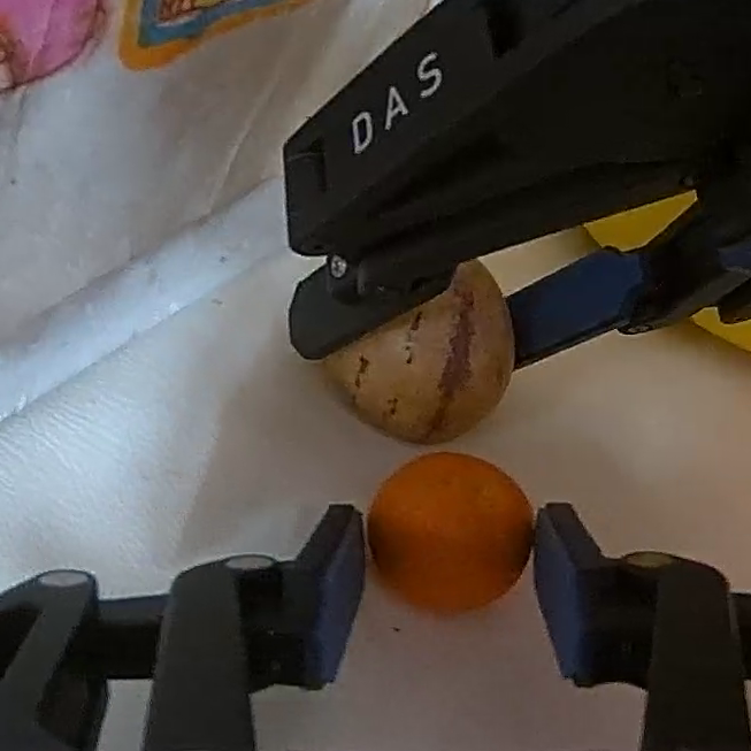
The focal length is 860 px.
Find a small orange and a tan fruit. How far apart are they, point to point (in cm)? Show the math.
Small orange: pixel (449, 526), depth ≈ 15.0 cm
Tan fruit: pixel (423, 375), depth ≈ 19.1 cm
Gap across the image ≈ 2.5 cm
Depth gap = 19.1 - 15.0 = 4.1 cm
Total distance = sqrt(gap across the image^2 + depth gap^2) = sqrt(2.5^2 + 4.1^2) = 4.8 cm
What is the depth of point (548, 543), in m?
0.13
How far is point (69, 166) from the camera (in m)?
0.12
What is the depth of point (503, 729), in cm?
15.3
